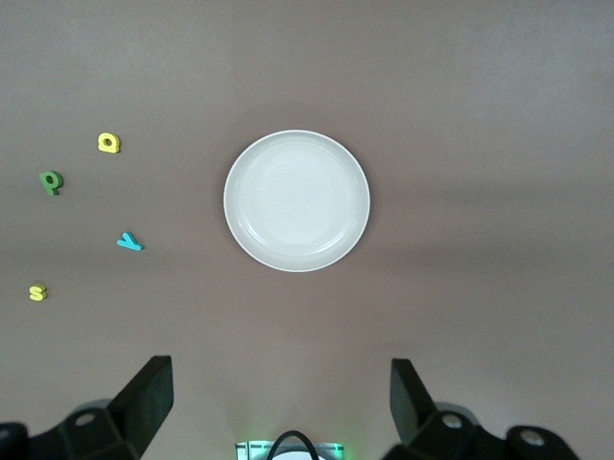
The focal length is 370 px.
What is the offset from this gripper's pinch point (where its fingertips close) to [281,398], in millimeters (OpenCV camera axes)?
(-38, 230, 478)

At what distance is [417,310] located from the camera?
580 mm

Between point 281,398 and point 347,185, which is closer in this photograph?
point 347,185

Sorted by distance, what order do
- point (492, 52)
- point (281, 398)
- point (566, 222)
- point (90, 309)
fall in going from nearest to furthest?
point (492, 52) < point (566, 222) < point (90, 309) < point (281, 398)

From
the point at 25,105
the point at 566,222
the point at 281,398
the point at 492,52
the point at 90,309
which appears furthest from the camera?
the point at 281,398

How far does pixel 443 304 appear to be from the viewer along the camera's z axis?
576 mm

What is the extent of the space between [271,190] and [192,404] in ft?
1.37

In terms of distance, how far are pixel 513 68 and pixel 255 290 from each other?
467 mm

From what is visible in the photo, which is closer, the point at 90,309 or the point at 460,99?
the point at 460,99

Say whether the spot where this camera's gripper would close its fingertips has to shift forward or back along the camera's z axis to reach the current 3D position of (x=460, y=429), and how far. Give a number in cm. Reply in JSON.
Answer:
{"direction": "back", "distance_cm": 6.4}

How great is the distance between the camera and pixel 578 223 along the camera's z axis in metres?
0.53

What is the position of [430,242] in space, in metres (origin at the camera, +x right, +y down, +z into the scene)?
(0.177, 0.017, 0.544)

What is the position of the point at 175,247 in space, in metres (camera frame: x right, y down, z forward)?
(-0.201, 0.024, 0.553)

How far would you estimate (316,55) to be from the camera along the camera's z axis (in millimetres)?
465

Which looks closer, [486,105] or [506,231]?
[486,105]

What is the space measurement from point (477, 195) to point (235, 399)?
0.52 meters

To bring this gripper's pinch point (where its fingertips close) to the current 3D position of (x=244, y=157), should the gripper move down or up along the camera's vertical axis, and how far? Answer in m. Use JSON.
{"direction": "up", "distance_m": 0.157}

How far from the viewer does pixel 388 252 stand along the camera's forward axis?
1.802ft

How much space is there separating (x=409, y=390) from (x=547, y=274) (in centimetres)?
54.3

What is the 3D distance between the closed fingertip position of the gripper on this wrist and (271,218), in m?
0.38

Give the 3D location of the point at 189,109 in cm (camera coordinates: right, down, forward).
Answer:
(-15.9, -16.1, 48.9)

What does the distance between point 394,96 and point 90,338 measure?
23.79 inches

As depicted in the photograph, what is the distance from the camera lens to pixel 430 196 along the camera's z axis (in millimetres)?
521

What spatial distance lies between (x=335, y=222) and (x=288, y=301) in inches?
5.84

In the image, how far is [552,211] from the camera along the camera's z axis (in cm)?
52.5

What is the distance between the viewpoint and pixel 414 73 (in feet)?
1.54

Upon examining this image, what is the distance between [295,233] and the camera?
53.9 cm
